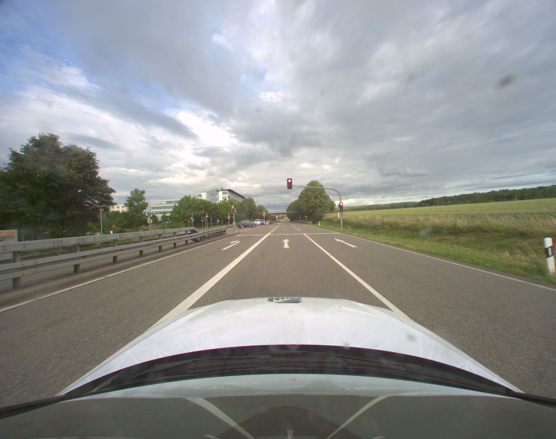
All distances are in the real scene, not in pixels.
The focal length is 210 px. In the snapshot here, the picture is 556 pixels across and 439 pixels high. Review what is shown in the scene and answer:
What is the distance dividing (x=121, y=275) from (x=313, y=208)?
194 ft

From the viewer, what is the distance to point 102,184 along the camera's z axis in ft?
62.7

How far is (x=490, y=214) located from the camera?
56.0ft

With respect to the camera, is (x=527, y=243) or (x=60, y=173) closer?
(x=527, y=243)

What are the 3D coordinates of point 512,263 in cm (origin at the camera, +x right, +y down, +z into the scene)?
(669, 130, 603)

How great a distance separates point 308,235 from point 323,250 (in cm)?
823

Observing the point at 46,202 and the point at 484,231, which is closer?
the point at 484,231

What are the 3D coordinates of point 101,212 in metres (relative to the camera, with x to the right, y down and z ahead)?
(-15.55, -0.47, 17.93)

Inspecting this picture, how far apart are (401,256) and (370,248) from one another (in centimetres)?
232

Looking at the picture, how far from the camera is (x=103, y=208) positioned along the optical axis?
67.9ft

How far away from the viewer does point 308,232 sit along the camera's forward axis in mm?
23764

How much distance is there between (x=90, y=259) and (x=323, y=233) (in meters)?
17.2

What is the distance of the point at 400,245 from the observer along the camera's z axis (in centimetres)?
1110

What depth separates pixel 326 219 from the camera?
54261 mm

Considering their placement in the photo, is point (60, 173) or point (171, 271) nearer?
point (171, 271)

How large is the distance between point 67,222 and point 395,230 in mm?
28519

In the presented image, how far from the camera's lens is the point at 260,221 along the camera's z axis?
64.8 m

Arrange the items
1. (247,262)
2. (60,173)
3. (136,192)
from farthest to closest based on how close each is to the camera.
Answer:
(136,192), (60,173), (247,262)

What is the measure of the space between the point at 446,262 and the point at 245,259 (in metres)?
6.95

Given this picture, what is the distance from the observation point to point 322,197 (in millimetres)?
65633

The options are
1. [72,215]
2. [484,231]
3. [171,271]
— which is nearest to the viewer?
[171,271]

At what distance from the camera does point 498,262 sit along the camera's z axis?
21.7 feet

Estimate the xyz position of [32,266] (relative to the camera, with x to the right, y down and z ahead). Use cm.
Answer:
(-560, 107, 467)
